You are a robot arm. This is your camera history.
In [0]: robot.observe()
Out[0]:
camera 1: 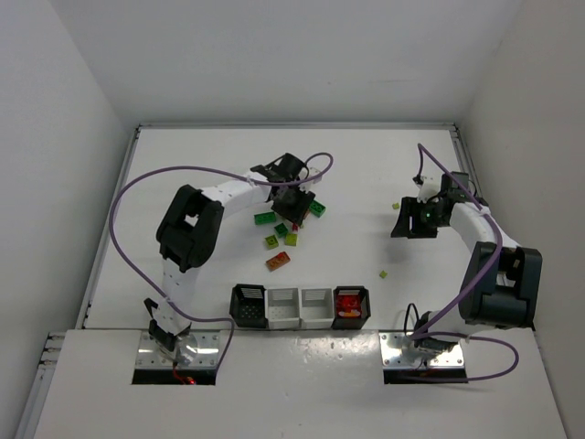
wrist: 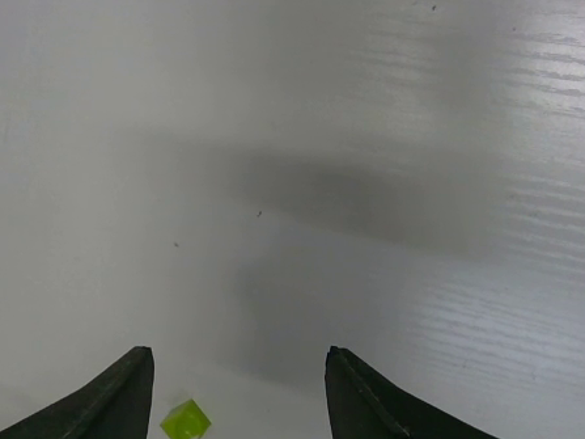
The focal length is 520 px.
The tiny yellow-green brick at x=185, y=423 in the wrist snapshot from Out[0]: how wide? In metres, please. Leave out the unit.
0.020
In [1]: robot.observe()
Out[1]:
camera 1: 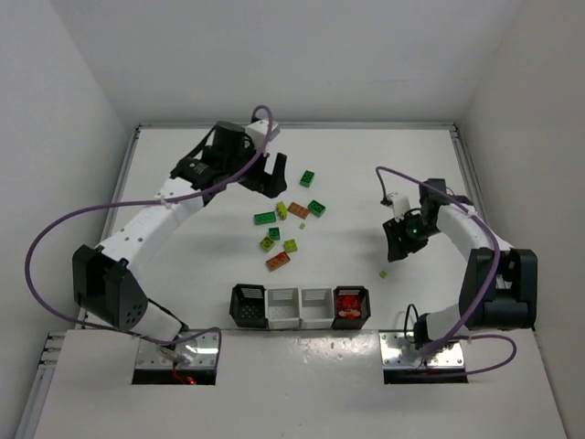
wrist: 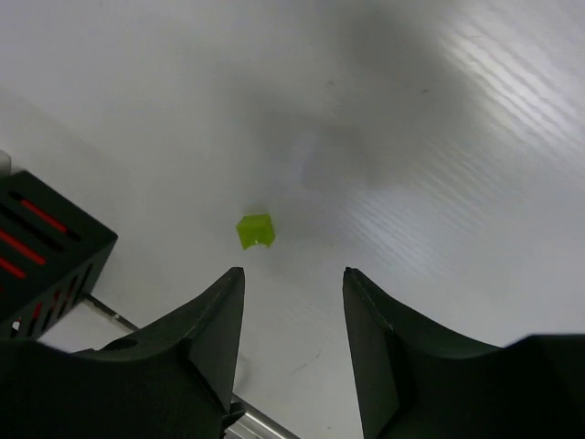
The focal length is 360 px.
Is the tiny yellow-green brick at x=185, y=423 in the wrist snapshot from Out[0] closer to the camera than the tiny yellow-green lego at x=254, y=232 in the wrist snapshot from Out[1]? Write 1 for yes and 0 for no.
0
